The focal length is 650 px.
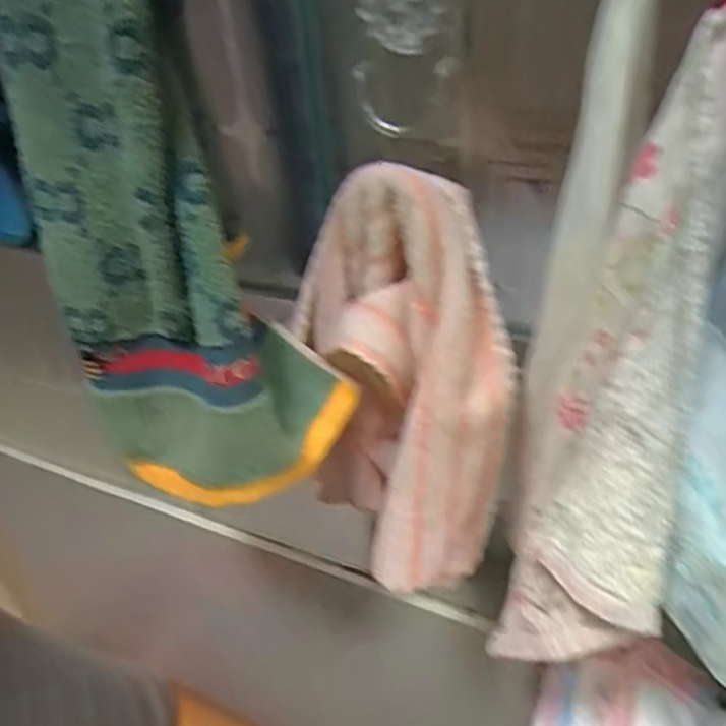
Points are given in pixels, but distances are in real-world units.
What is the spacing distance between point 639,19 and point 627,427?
0.193 metres

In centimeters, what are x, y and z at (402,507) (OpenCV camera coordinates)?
(2.6, 9.5, 42.6)

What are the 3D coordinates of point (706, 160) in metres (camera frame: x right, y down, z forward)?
(0.154, -0.091, 0.292)

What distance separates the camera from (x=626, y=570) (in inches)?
14.14

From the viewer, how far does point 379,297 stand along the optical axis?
40.6cm

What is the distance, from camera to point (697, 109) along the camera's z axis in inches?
11.18

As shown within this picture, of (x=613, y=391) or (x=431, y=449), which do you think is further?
(x=431, y=449)

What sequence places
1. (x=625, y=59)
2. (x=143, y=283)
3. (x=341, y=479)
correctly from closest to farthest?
(x=625, y=59)
(x=143, y=283)
(x=341, y=479)

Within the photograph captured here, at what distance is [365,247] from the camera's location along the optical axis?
0.398 meters

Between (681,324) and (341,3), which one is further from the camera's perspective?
(341,3)

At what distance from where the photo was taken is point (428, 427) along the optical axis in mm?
406

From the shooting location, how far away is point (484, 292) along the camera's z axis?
38.7 cm

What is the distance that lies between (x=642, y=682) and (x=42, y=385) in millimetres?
753

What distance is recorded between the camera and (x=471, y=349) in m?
0.390

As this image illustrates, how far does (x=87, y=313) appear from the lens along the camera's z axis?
1.318ft

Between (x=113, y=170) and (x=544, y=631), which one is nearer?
(x=113, y=170)

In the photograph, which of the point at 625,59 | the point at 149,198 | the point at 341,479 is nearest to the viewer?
the point at 625,59

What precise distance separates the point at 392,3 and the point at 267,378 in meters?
0.245

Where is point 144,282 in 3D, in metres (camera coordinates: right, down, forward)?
(-0.132, -0.049, 0.393)

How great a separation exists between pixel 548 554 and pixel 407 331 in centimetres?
15.5

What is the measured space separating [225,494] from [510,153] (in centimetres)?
28.8

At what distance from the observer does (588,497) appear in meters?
0.359

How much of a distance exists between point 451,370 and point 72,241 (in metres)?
0.234
